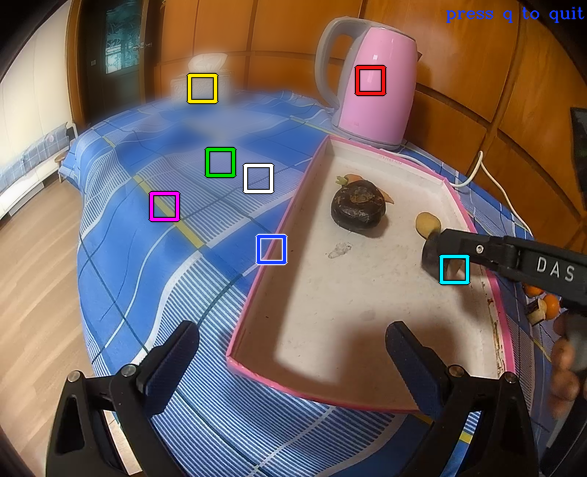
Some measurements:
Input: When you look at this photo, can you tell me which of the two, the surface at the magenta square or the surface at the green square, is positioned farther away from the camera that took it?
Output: surface at the green square
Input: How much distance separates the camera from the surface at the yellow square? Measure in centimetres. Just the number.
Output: 43.4
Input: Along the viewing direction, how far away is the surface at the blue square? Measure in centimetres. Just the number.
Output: 12.8
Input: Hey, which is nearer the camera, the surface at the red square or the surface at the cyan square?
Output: surface at the cyan square
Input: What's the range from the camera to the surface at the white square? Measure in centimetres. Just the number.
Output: 23.4
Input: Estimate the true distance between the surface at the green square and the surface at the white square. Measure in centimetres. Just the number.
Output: 6.4
